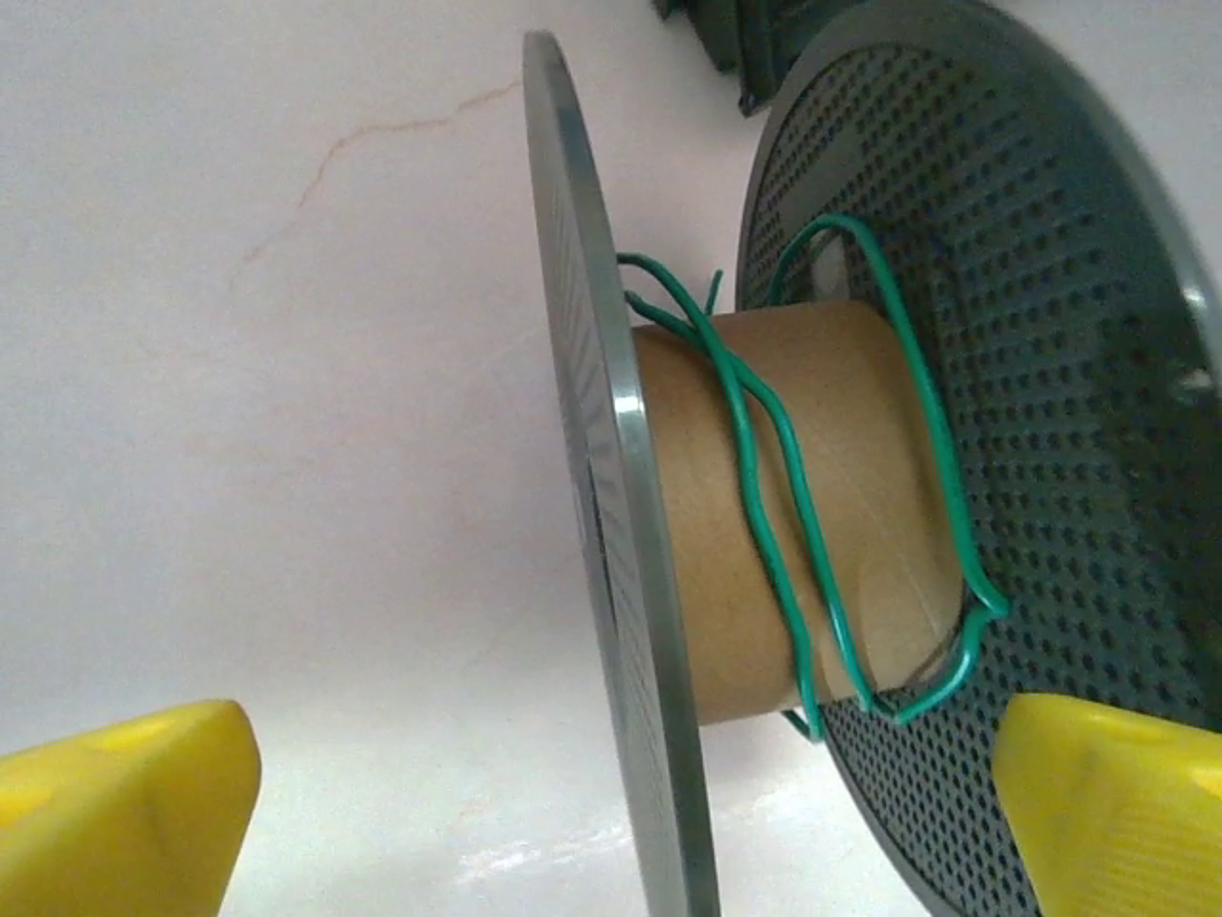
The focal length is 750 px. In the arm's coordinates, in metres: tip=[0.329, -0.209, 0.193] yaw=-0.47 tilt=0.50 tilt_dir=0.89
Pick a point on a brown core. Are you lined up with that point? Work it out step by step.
Brown core: pixel (871, 478)
Going straight down, the gripper lands at: (568, 574)
Error right in the picture ≈ 0.046 m
Error up in the picture ≈ 0.032 m
Picture right, in the arm's axes = (cos(yaw), sin(yaw)) = (cos(-0.47), sin(-0.47)) = (0.892, -0.453)
Picture up, in the arm's axes = (-sin(yaw), cos(yaw)) = (0.453, 0.892)
Move = error right · picture right + error up · picture up = 0.046 · (0.892, -0.453) + 0.032 · (0.453, 0.892) = (0.056, 0.008) m
Target = tip + move = (0.329, -0.209) + (0.056, 0.008) = (0.385, -0.201) m
Length of the move = √(0.056² + 0.008²) = 0.057 m
Lined up (within 0.02 m)? 0.057 ≥ 0.02, so no
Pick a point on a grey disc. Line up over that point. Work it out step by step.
Grey disc: pixel (1070, 384)
Going straight down, the gripper lands at: (568, 574)
Error right in the picture ≈ 0.061 m
Error up in the picture ≈ 0.044 m
Picture right, in the arm's axes = (cos(yaw), sin(yaw)) = (cos(-0.47), sin(-0.47)) = (0.892, -0.453)
Picture up, in the arm's axes = (-sin(yaw), cos(yaw)) = (0.453, 0.892)
Move = error right · picture right + error up · picture up = 0.061 · (0.892, -0.453) + 0.044 · (0.453, 0.892) = (0.074, 0.012) m
Target = tip + move = (0.329, -0.209) + (0.074, 0.012) = (0.403, -0.197) m
Length of the move = √(0.074² + 0.012²) = 0.075 m
Lined up before the move (within 0.02 m)? 0.075 ≥ 0.02, so no
